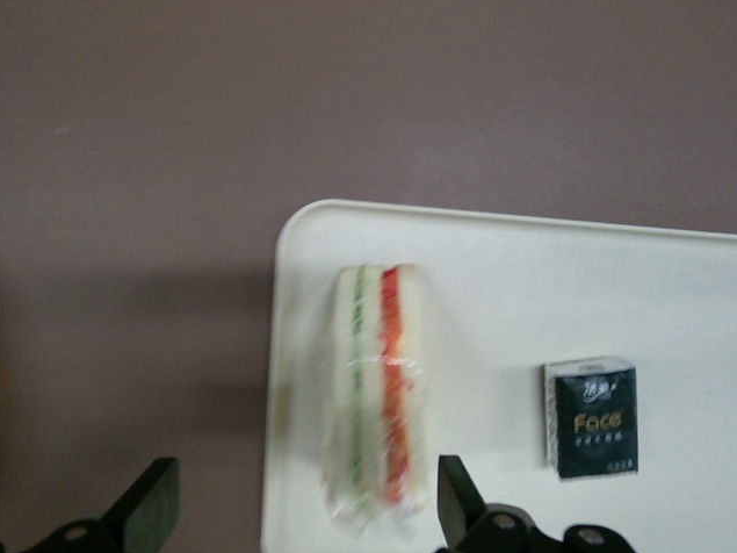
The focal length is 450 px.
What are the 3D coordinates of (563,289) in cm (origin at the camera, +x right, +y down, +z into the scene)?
(13.3, 0.9, 30.5)

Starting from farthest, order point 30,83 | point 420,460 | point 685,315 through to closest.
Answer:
point 685,315
point 30,83
point 420,460

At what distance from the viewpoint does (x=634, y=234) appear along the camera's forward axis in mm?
304

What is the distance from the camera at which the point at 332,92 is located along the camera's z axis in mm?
290

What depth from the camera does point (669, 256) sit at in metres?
0.306

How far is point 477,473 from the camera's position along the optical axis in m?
0.313

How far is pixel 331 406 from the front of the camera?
0.807ft

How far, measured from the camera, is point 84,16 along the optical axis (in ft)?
0.922

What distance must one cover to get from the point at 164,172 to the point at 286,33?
11.8 centimetres

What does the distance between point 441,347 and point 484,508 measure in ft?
0.637

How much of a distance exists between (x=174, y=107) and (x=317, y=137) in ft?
0.303

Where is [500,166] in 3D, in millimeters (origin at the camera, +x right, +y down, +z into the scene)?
(87, -72, 297)

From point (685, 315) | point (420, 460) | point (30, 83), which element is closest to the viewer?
point (420, 460)

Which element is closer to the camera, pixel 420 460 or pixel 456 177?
pixel 420 460

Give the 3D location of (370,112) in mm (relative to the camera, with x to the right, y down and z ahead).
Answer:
(1, -106, 291)

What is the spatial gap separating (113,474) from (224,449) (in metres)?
0.079

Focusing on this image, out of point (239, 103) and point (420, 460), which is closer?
point (420, 460)

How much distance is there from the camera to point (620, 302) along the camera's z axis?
30.7 centimetres

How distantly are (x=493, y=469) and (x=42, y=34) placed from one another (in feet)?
1.340

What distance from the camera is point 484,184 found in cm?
29.7

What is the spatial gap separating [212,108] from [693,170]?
0.321 meters

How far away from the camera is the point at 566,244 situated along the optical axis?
0.302 meters

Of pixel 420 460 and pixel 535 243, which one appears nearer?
pixel 420 460
